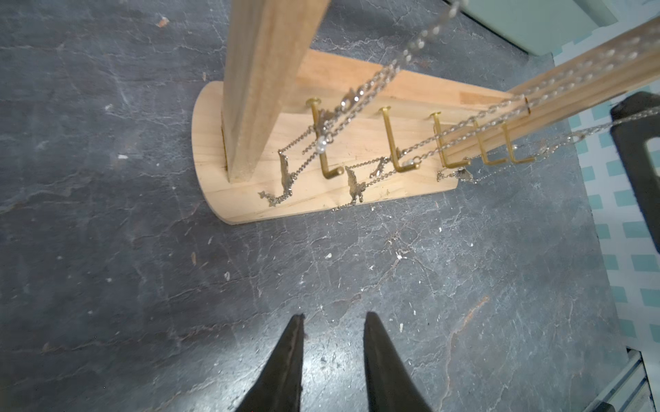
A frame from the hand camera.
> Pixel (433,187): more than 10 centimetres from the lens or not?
Yep
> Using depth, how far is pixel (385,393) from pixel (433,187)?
21.4 centimetres
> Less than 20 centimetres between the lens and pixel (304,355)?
Yep
